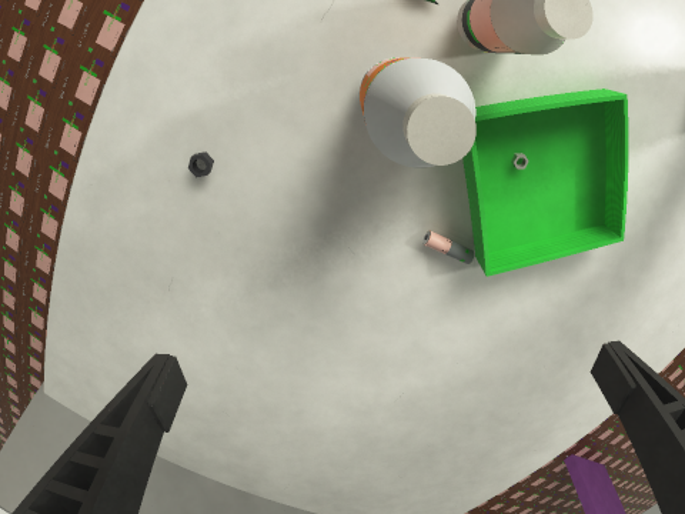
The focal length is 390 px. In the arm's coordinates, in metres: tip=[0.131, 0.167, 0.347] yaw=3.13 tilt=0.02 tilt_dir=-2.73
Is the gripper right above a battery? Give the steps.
Battery: pixel (448, 247)
Spot straight below the gripper: (362, 139)
Error right in the picture ≈ 0.078 m
Error up in the picture ≈ -0.096 m
Picture right, in the arm's axes = (cos(yaw), sin(yaw)) = (cos(3.13), sin(3.13)) = (-1.000, 0.012)
Picture up, in the arm's axes = (-sin(yaw), cos(yaw)) = (-0.012, -1.000)
Move = error right × picture right + error up × picture up = 0.078 × (-1.000, 0.012) + (-0.096) × (-0.012, -1.000) = (-0.077, 0.097) m
New position = tip + move = (0.131, 0.167) + (-0.077, 0.097) = (0.054, 0.264) m
Distance to move = √((-0.077)² + 0.097²) = 0.124 m
Lined up (within 0.02 m)? 0.124 ≥ 0.02, so no
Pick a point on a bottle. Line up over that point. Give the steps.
Bottle: pixel (425, 120)
Spot straight below the gripper: (362, 139)
Error right in the picture ≈ 0.021 m
Error up in the picture ≈ 0.042 m
Picture right, in the arm's axes = (cos(yaw), sin(yaw)) = (cos(3.13), sin(3.13)) = (-1.000, 0.012)
Picture up, in the arm's axes = (-sin(yaw), cos(yaw)) = (-0.012, -1.000)
Move = error right × picture right + error up × picture up = 0.021 × (-1.000, 0.012) + 0.042 × (-0.012, -1.000) = (-0.022, -0.042) m
New position = tip + move = (0.131, 0.167) + (-0.022, -0.042) = (0.109, 0.125) m
Distance to move = √((-0.022)² + (-0.042)²) = 0.047 m
Lined up before the move (within 0.02 m)? 0.047 ≥ 0.02, so no
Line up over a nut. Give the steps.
Nut: pixel (206, 160)
Spot straight below the gripper: (362, 139)
Error right in the picture ≈ -0.134 m
Error up in the picture ≈ -0.011 m
Picture right, in the arm's axes = (cos(yaw), sin(yaw)) = (cos(3.13), sin(3.13)) = (-1.000, 0.012)
Picture up, in the arm's axes = (-sin(yaw), cos(yaw)) = (-0.012, -1.000)
Move = error right × picture right + error up × picture up = -0.134 × (-1.000, 0.012) + (-0.011) × (-0.012, -1.000) = (0.134, 0.009) m
New position = tip + move = (0.131, 0.167) + (0.134, 0.009) = (0.265, 0.176) m
Distance to move = √(0.134² + 0.009²) = 0.134 m
Lined up before the move (within 0.02 m)? 0.134 ≥ 0.02, so no
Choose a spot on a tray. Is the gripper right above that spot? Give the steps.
Tray: pixel (554, 179)
Spot straight below the gripper: (362, 139)
Error right in the picture ≈ 0.179 m
Error up in the picture ≈ -0.031 m
Picture right, in the arm's axes = (cos(yaw), sin(yaw)) = (cos(3.13), sin(3.13)) = (-1.000, 0.012)
Picture up, in the arm's axes = (-sin(yaw), cos(yaw)) = (-0.012, -1.000)
Move = error right × picture right + error up × picture up = 0.179 × (-1.000, 0.012) + (-0.031) × (-0.012, -1.000) = (-0.179, 0.033) m
New position = tip + move = (0.131, 0.167) + (-0.179, 0.033) = (-0.048, 0.200) m
Distance to move = √((-0.179)² + 0.033²) = 0.182 m
Lined up (within 0.02 m)? 0.182 ≥ 0.02, so no
